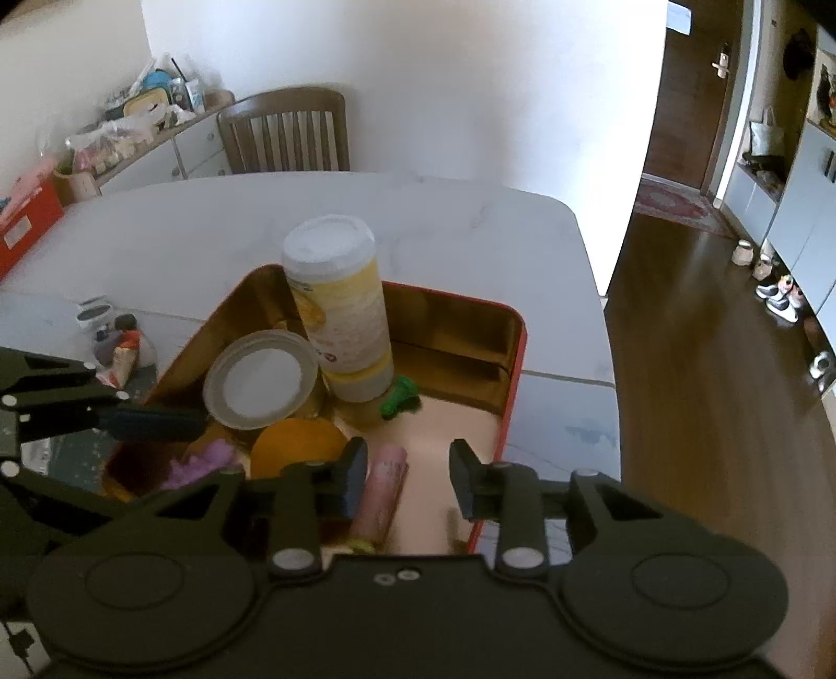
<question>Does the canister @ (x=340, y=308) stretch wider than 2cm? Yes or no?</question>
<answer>yes</answer>
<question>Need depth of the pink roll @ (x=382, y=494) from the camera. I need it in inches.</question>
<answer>I'd say 7.4in.</answer>
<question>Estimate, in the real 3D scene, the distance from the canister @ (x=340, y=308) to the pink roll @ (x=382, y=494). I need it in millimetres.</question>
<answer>Around 94mm.</answer>
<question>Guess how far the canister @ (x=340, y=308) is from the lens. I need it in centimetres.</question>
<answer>That's 18.0cm.</answer>
